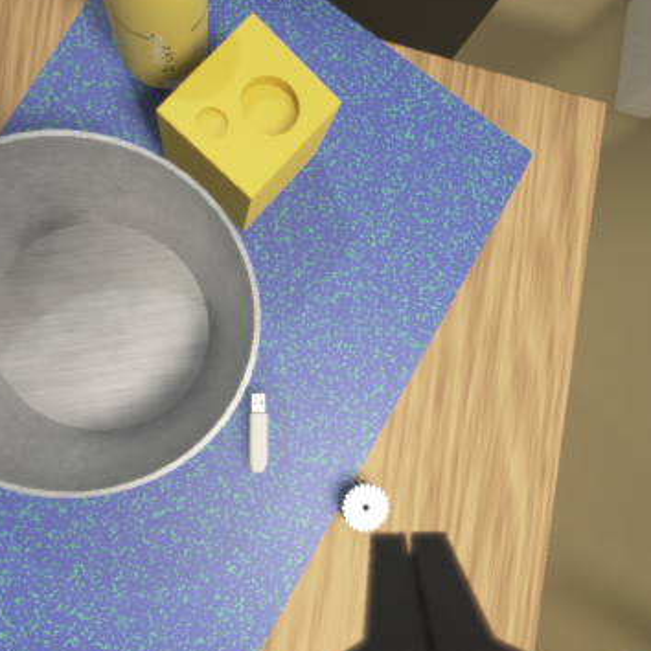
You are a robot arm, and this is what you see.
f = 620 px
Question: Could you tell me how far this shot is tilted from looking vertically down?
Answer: 12 deg

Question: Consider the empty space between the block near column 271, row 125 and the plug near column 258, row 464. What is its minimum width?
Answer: 0.103 m

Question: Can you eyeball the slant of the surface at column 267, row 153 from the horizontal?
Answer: 0 deg

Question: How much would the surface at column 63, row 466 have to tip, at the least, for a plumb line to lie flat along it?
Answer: 15 deg

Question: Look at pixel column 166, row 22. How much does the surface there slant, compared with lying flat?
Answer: 90 deg

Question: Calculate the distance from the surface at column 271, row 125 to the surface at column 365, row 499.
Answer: 0.229 m

